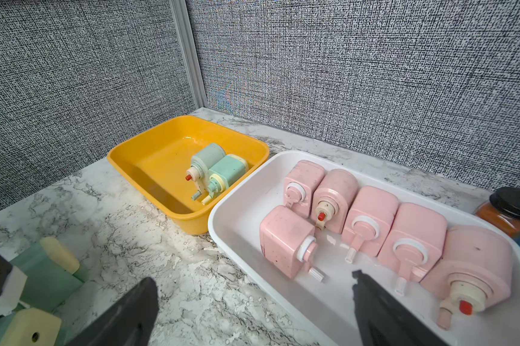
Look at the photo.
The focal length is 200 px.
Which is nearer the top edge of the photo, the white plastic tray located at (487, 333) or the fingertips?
The fingertips are nearer the top of the photo than the white plastic tray located at (487, 333).
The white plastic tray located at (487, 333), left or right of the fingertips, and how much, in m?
My estimate is 0.257 metres right.
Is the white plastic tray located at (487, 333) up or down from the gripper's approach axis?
Move the gripper down.
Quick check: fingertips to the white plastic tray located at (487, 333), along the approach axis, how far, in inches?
2.6 inches forward.
